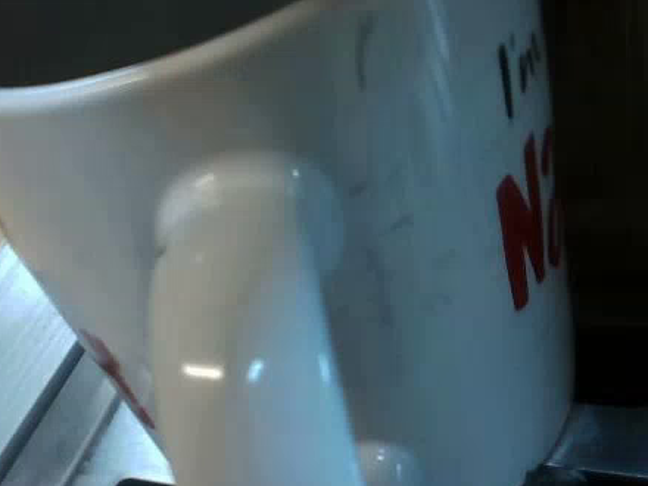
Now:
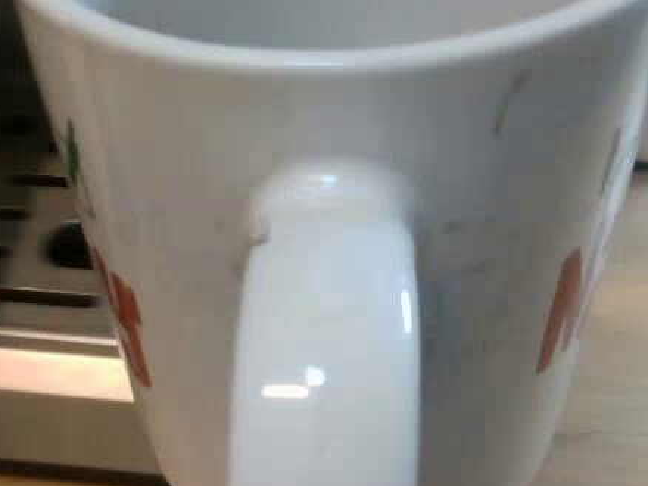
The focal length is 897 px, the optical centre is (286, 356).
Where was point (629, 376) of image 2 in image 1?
out of view
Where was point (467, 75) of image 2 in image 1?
moved
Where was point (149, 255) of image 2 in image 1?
moved
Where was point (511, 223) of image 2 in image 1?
moved
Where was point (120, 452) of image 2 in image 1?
out of view
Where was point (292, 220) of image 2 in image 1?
moved
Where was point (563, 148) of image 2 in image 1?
moved
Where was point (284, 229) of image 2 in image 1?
moved
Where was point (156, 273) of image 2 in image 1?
moved
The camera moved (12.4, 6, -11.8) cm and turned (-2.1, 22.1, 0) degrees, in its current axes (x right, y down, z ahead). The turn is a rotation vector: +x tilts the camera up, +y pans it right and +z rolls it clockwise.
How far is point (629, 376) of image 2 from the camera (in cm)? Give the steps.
In image 1: out of view, so can't triangulate
Depth ≈ 30.2 cm
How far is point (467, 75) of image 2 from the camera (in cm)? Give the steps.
In image 1: it moved, so can't triangulate
Depth ≈ 8.5 cm
